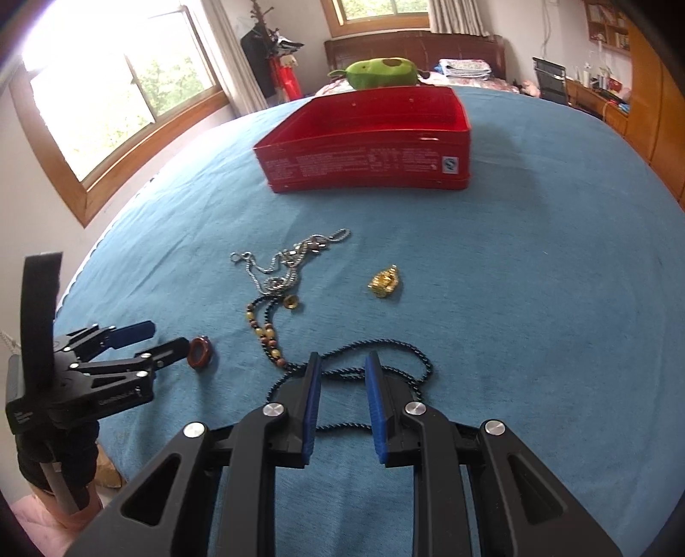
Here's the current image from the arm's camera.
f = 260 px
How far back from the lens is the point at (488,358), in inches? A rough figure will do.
6
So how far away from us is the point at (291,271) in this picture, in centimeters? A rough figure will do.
23
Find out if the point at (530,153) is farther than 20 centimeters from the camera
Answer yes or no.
yes
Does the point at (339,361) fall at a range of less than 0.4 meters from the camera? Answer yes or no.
yes
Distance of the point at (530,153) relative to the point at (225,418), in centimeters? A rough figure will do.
47
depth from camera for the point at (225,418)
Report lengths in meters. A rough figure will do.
0.16
